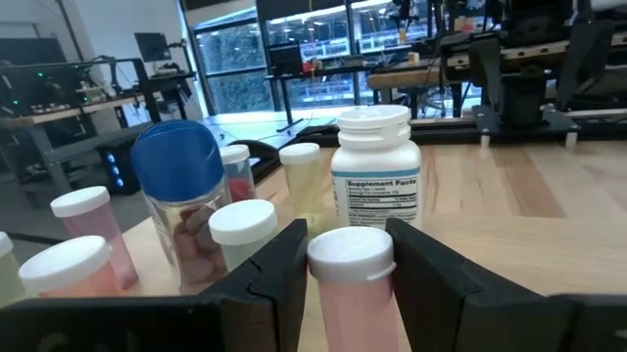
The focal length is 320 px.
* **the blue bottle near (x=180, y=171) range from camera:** 14.2 centimeters
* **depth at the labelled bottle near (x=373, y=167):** 16.7 centimeters
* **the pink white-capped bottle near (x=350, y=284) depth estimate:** 8.9 centimeters
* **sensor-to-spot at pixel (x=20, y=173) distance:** 273.2 centimeters
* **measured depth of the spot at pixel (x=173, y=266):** 15.8 centimeters
